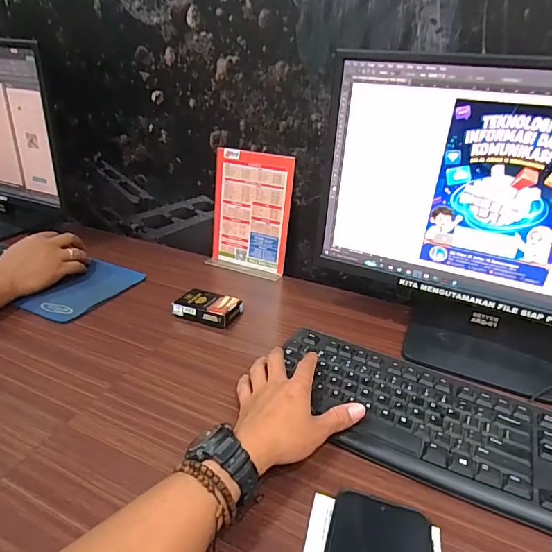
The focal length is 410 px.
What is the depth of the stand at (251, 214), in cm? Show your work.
Edges: (256, 152), (243, 273)
Real span ≈ 21.9 cm
Span in the image = √((256 - 243)² + (273 - 152)²) = 122 px
Distance from the camera = focal length × real span / span in the image = 410 × 21.9 / 122 = 73.6 cm
